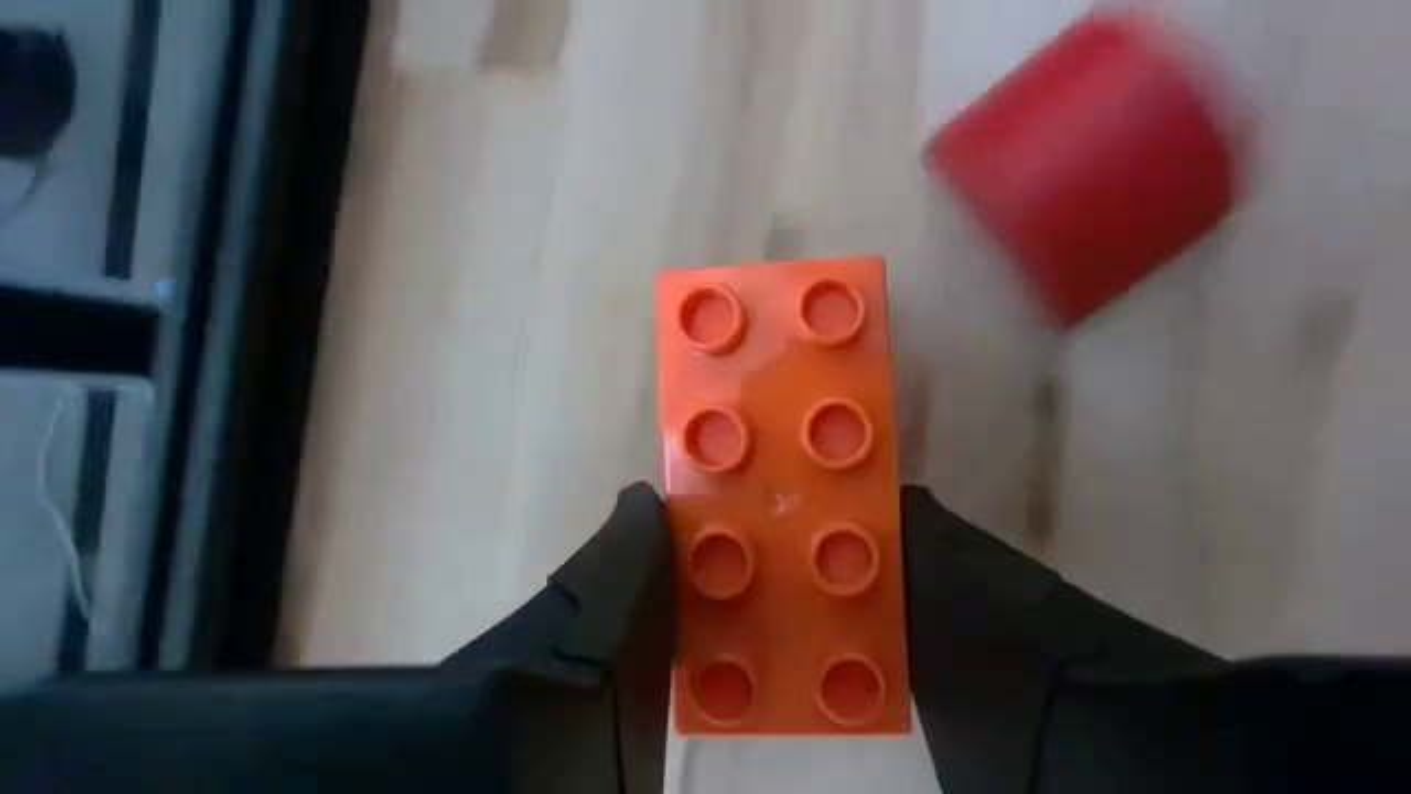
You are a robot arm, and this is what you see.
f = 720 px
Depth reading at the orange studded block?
3.8 inches.
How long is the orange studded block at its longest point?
2.5 inches.
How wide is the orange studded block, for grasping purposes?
1.2 inches.
